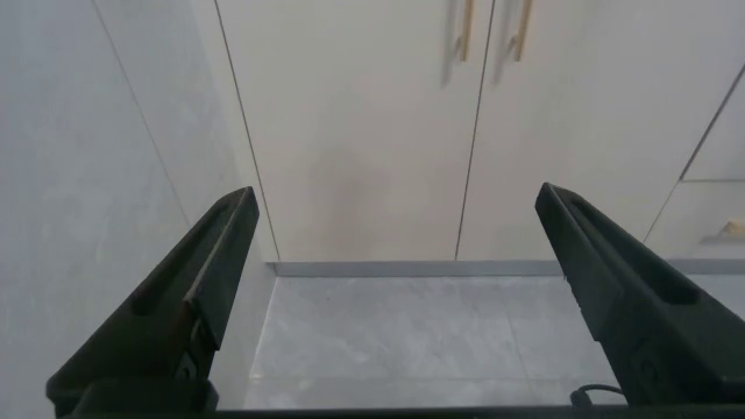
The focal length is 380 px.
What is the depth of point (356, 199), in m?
0.743
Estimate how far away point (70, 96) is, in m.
0.360
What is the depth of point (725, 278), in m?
0.927
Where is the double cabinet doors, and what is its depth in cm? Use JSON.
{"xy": [467, 128], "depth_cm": 65.1}
